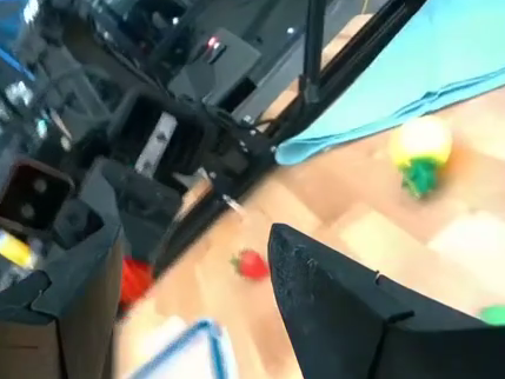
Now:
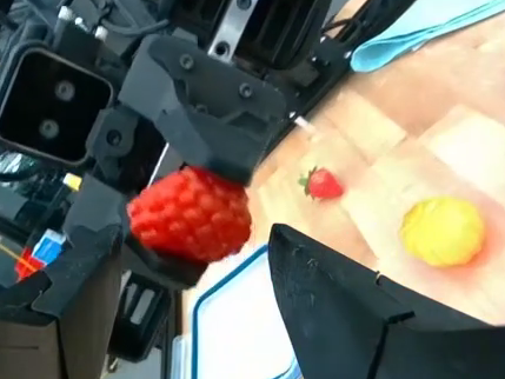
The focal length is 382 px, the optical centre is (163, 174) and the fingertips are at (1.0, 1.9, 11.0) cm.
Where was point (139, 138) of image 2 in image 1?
[90, 220]
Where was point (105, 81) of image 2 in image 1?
[69, 182]
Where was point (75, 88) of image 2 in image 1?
[47, 184]
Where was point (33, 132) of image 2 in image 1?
[16, 212]
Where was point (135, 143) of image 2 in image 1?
[88, 223]
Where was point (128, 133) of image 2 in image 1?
[83, 217]
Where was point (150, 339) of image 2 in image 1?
out of view
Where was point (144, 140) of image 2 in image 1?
[93, 222]
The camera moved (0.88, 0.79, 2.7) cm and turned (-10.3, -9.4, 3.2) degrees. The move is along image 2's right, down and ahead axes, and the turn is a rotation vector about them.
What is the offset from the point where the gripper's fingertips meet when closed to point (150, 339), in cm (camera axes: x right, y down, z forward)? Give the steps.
Same point in image 1: out of view, so can't triangulate
Estimated depth: about 17.6 cm
Right of the camera = (x - centre x) * depth / focal length = (150 - 163) * 17.6 / 382 = -0.6 cm
Down from the camera = (y - centre y) * depth / focal length = (339 - 174) * 17.6 / 382 = 7.6 cm
Offset = (right, down, depth) - fingertips = (-0.6, 7.6, 17.6) - (1.0, 1.9, 11.0) = (-1.6, 5.7, 6.6) cm
Would closing now pinch that exact spot? no
